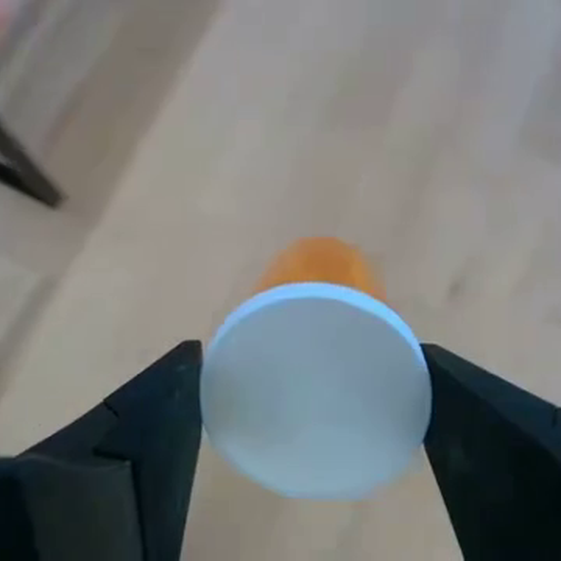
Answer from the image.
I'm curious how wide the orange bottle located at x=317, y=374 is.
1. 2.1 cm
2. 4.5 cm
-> 2. 4.5 cm
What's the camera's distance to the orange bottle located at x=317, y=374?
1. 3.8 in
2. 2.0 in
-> 1. 3.8 in
